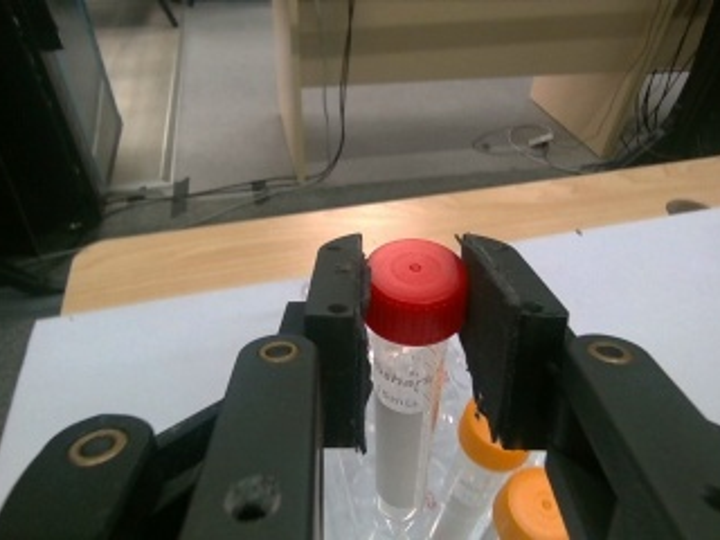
Suppose the picture is drawn on a screen starting at its top row. Which shows up first, the red cap at (419, 275) or the orange cap at (525, 511)?
Options: the orange cap | the red cap
Answer: the red cap
With y measured upward from the image's bottom edge, which of the orange cap at (525, 511) or the red cap at (419, 275) comes first when sorting by y ascending?
Options: the orange cap | the red cap
Answer: the orange cap
